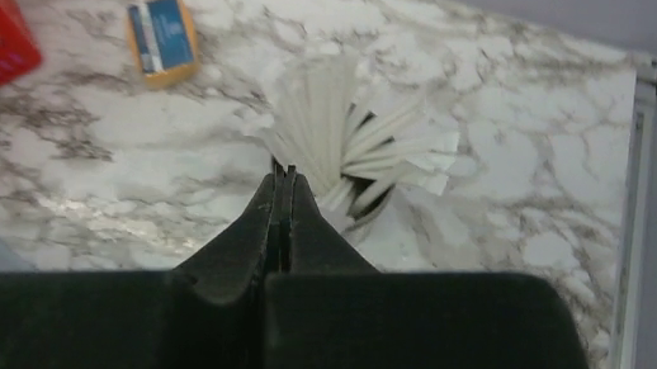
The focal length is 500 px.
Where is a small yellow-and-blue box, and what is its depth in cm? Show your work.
Position in the image: (161, 33)
Opposite edges: (151, 0), (175, 83)
Size in pixels = √((175 − 151)² + (83 − 0)²) = 86 px
True size ≈ 10.9 cm
Depth = focal length × true size ÷ size in pixels = 500 × 10.9 ÷ 86 = 63.4 cm
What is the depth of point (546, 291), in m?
0.034
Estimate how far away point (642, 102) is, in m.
0.598
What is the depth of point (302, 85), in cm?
37.3
